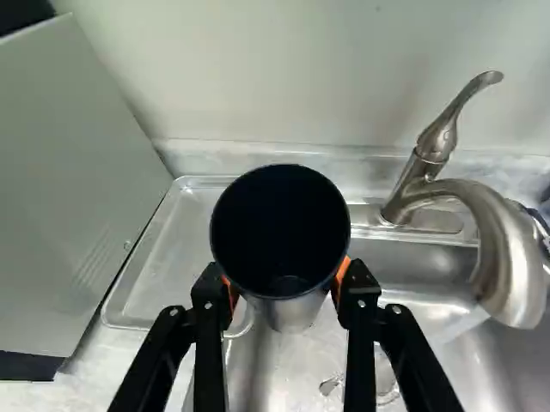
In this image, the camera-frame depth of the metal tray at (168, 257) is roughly 15.2 in.
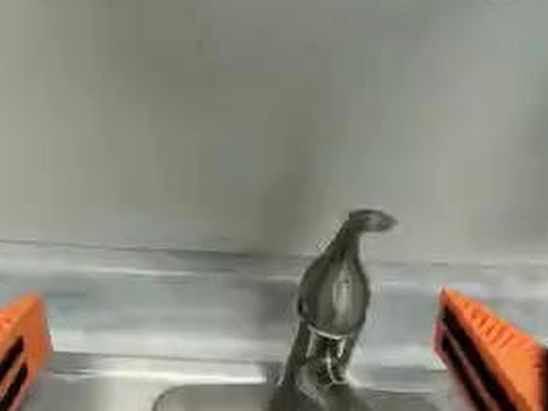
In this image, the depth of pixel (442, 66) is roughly 13.7 in.
